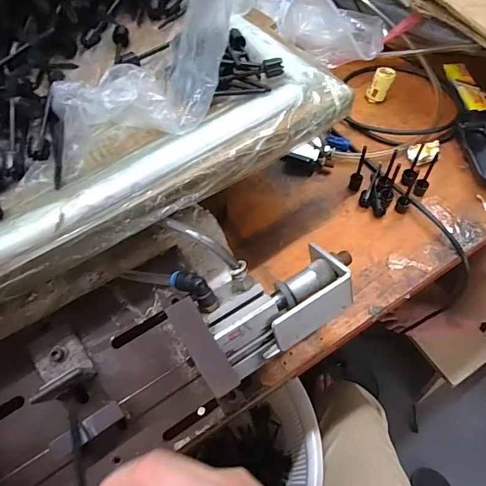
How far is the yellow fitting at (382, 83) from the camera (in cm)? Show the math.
Endpoints: (389, 67), (371, 103)
True size ≈ 5.4 cm
Apparent size = sqrt((389 - 371)^2 + (103 - 67)^2) = 40 px
Focal length ≈ 400 px
Depth = focal length * true size / apparent size = 400 * 5.4 / 40 = 54.0 cm
